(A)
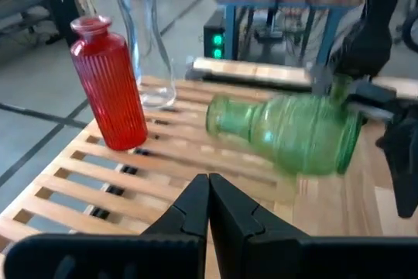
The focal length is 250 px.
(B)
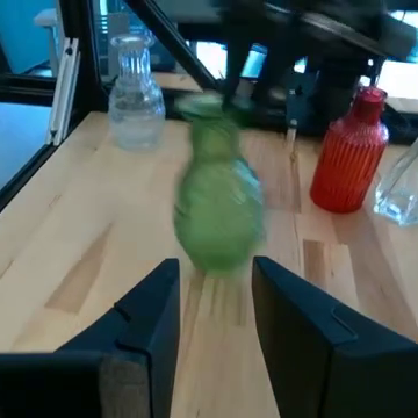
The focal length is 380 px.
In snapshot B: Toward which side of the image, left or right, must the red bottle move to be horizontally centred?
left

